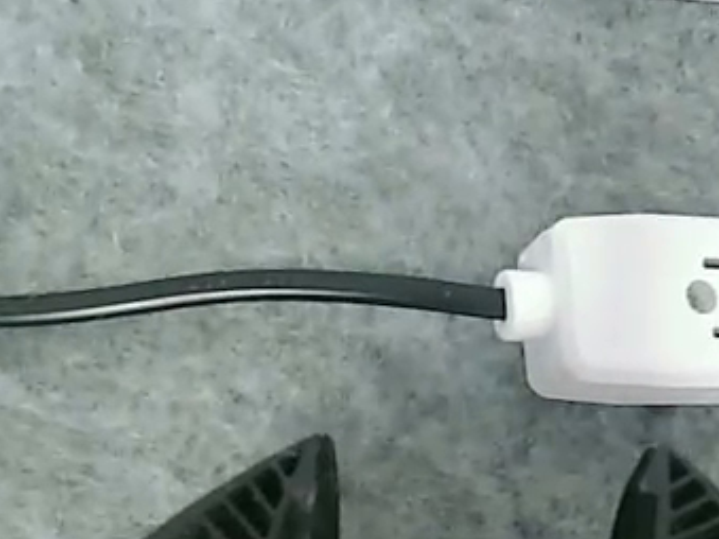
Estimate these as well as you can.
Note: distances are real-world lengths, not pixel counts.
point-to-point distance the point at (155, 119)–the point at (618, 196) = 87 millimetres.
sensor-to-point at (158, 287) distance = 157 millimetres.
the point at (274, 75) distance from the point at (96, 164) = 36 millimetres.
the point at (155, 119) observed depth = 169 millimetres.
